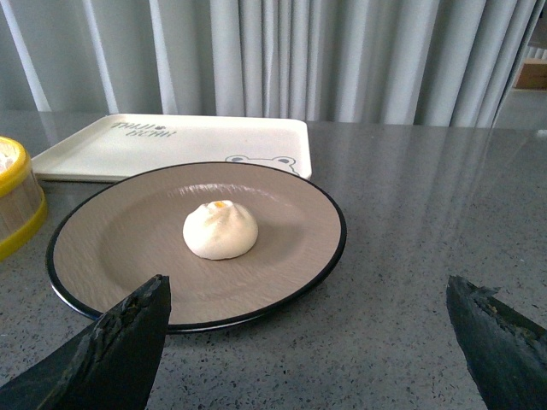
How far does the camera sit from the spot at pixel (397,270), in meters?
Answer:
Roughly 0.296 m.
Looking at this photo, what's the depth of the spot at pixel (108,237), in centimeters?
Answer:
27.0 cm or so.
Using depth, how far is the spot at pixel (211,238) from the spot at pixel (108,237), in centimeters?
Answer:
About 8.6 cm apart.
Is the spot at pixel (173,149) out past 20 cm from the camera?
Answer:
Yes
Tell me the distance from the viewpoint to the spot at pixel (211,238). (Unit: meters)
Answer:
0.254 m.
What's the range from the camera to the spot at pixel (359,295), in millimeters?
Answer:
Approximately 268 mm.
